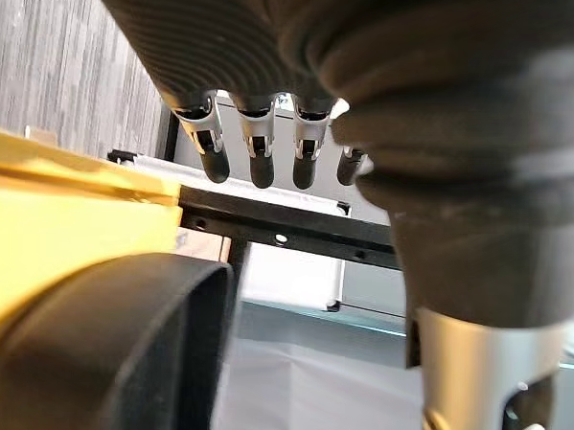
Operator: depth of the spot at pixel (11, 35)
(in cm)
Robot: 74.6 cm
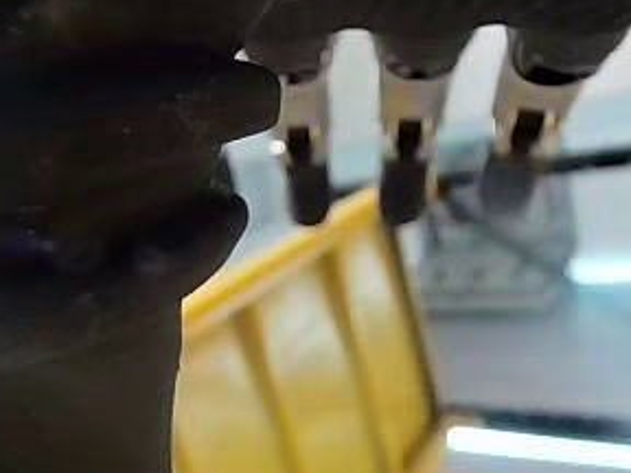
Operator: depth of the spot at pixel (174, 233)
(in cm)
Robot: 6.7 cm
